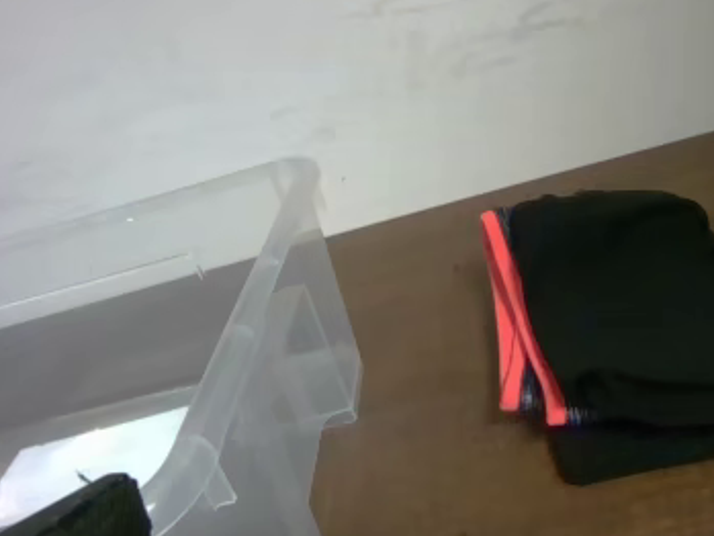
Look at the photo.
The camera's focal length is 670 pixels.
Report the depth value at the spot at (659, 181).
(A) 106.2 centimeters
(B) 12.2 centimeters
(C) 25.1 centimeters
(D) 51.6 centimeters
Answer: D
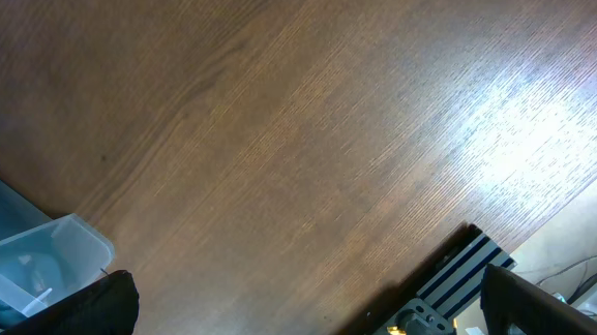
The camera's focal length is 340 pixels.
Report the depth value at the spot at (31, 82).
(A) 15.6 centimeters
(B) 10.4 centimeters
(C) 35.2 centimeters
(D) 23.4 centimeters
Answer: C
